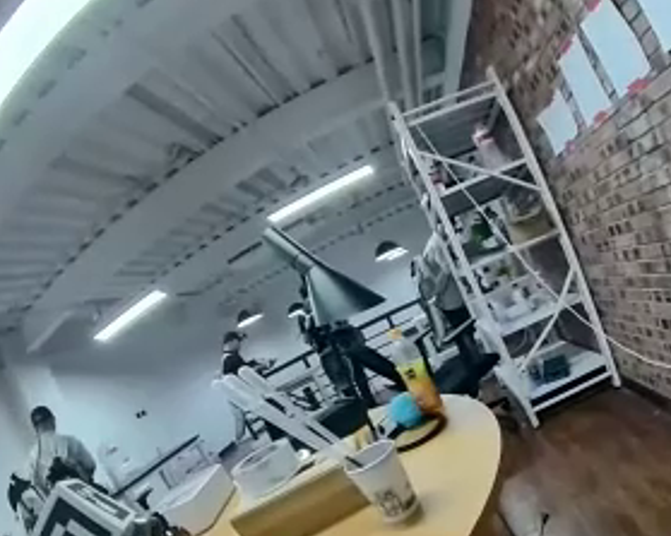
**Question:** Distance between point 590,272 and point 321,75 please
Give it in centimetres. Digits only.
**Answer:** 285

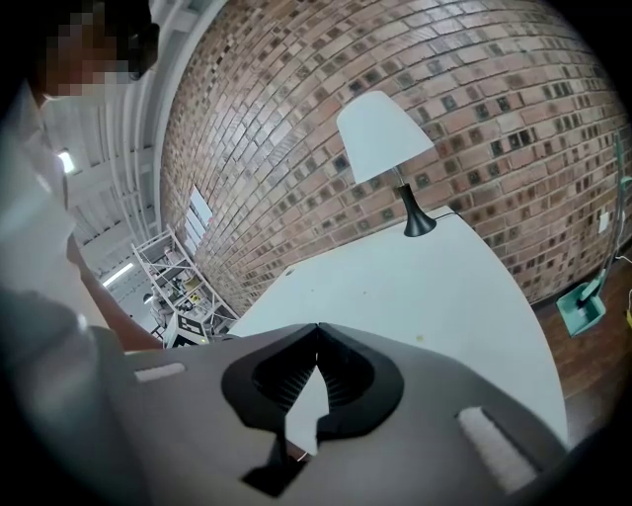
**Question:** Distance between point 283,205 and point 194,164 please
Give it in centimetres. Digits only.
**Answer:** 86

